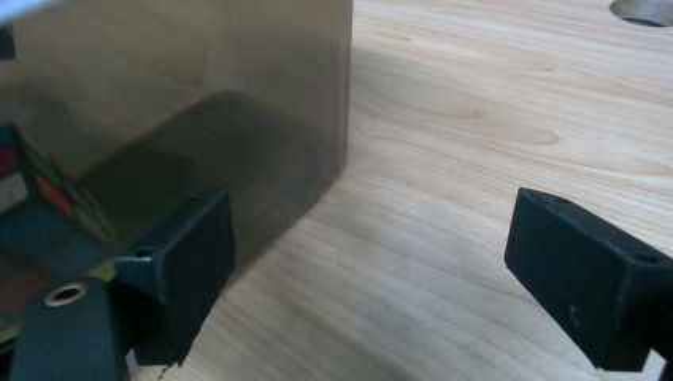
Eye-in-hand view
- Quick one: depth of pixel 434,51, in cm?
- Approx. 25 centimeters
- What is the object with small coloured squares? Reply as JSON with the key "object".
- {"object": "puzzle cube"}
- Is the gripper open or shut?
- Open
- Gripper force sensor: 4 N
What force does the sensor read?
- 4 N
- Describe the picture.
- A gripper's two black fingers are open above a light wood-grain table, with a see-through brownish box on the left that has a multicoloured cube puzzle by it.
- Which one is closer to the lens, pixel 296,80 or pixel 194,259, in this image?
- Pixel 194,259
